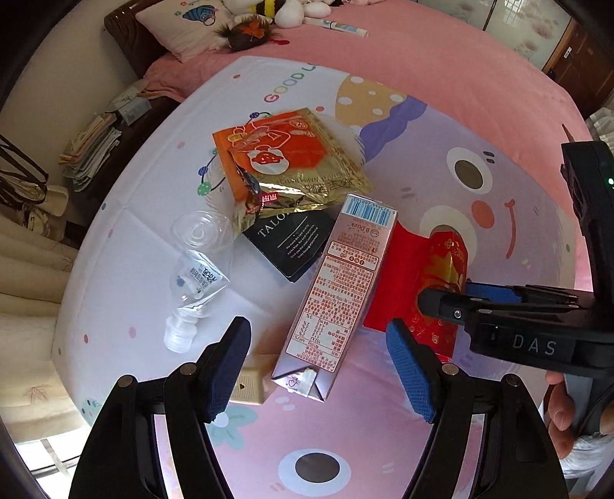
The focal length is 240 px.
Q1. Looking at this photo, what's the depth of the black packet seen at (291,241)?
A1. 20 centimetres.

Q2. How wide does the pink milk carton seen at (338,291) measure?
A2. 4 centimetres.

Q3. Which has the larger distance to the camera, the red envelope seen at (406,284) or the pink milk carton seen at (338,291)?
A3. The red envelope.

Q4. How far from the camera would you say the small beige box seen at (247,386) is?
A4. 13 centimetres.

